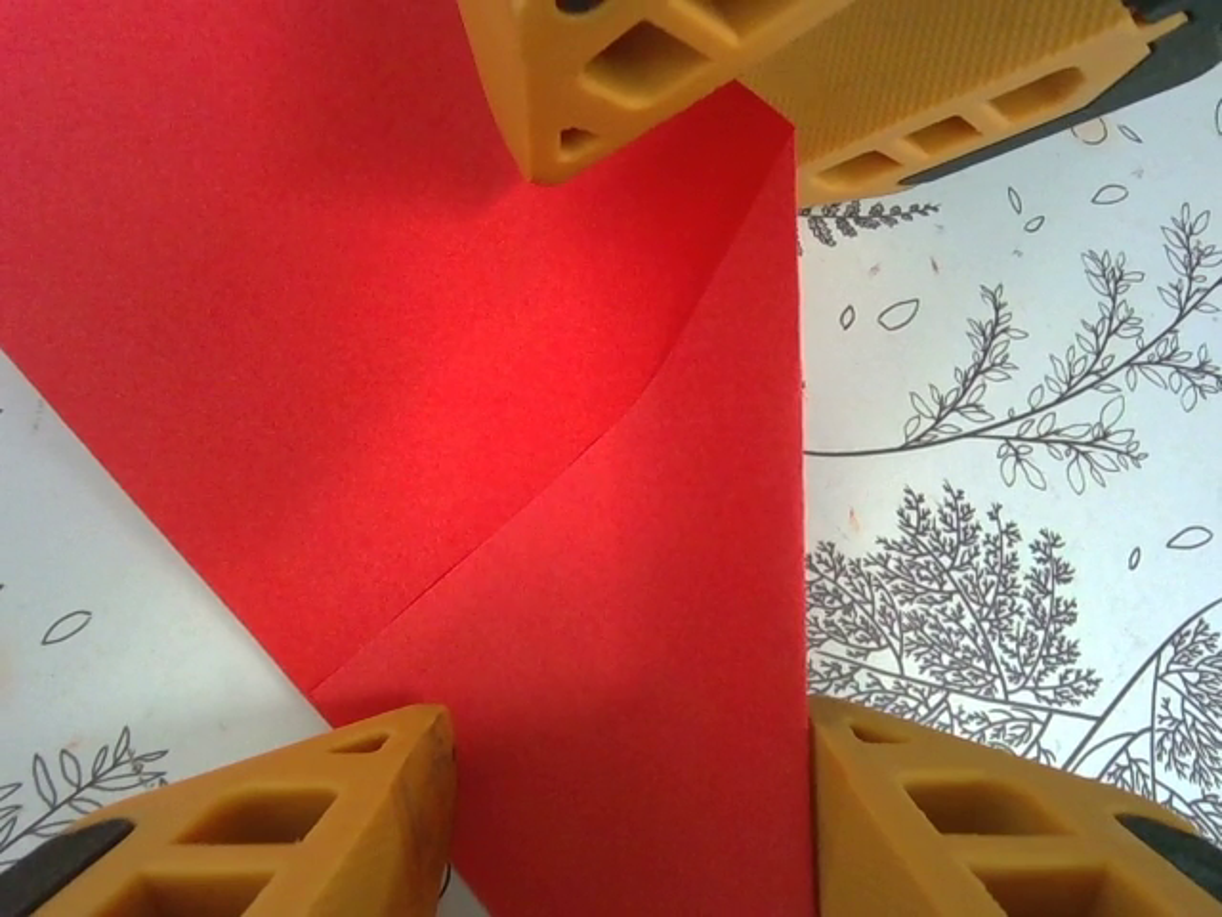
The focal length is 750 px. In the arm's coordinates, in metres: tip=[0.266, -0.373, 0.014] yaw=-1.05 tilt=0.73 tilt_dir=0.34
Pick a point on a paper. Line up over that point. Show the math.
Paper: pixel (478, 383)
Going straight down, the gripper lands at: (618, 738)
Error right in the image ≈ -0.019 m
Error up in the image ≈ 0.047 m
Image right, in the arm's axes = (cos(yaw), sin(yaw)) = (cos(-1.05), sin(-1.05)) = (0.498, -0.867)
Image up, in the arm's axes = (-sin(yaw), cos(yaw)) = (0.867, 0.498)
Move = error right × image right + error up × image up = -0.019 × (0.498, -0.867) + 0.047 × (0.867, 0.498) = (0.031, 0.040) m
Goal = tip + move = (0.266, -0.373) + (0.031, 0.040) = (0.297, -0.333) m
Distance to move = √(0.031² + 0.040²) = 0.051 m
Lined up to begin with (within 0.02 m)? 0.051 ≥ 0.02, so no
